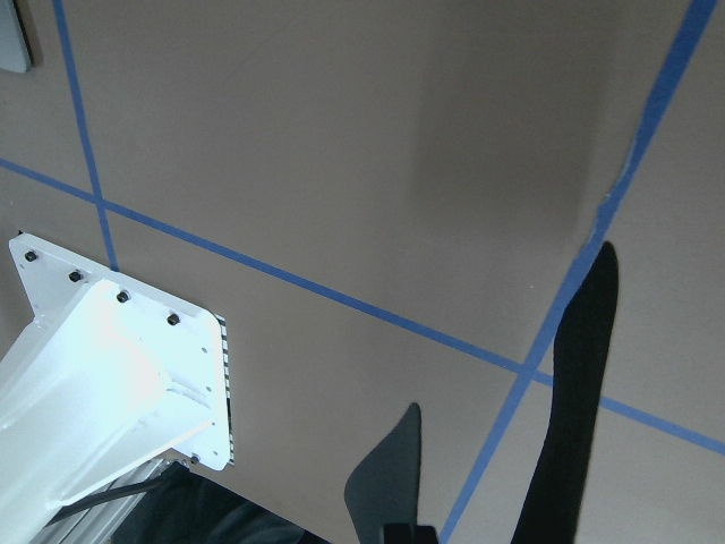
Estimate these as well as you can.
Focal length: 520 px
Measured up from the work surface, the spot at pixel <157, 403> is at 0.041 m.
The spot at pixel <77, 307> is 0.045 m above the work surface.
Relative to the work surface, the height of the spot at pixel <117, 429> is 0.085 m.
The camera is 0.286 m above the work surface.
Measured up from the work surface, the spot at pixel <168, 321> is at 0.022 m.
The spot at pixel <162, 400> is 0.035 m above the work surface.
